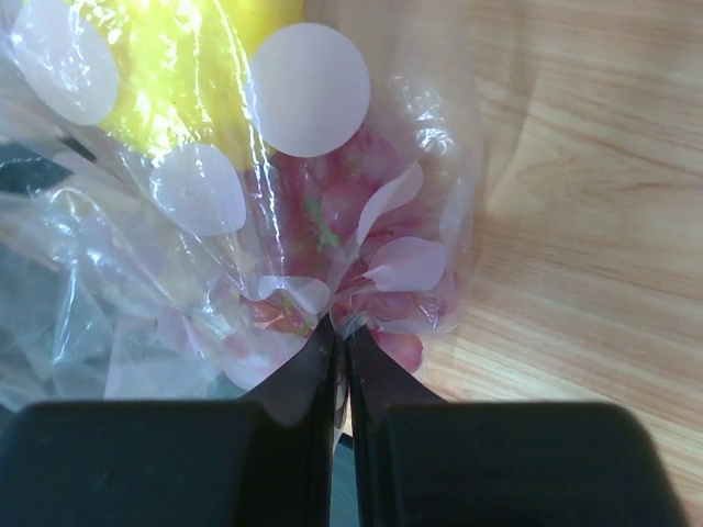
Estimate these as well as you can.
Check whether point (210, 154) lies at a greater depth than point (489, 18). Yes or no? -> yes
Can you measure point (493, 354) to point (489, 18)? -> The 3D distance between point (493, 354) and point (489, 18) comes to 0.119 meters.
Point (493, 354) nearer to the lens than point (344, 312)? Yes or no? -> no
